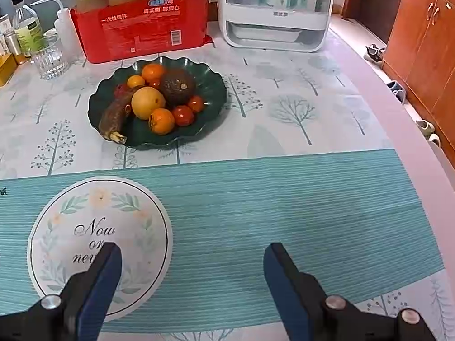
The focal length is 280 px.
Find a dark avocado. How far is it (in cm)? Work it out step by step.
Position in the image: (177, 87)
Edges: (165, 98), (189, 73)
Apparent span = sqrt((189 - 165)**2 + (98 - 73)**2) = 35 px
Physical span ~ 5.6 cm
Depth = focal length * physical span / apparent span = 280 * 5.6 / 35 = 44.8 cm
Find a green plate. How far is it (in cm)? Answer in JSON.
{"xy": [210, 85], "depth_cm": 48.1}
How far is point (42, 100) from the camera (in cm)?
52.1
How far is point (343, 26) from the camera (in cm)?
230.6
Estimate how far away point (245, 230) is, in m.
0.334
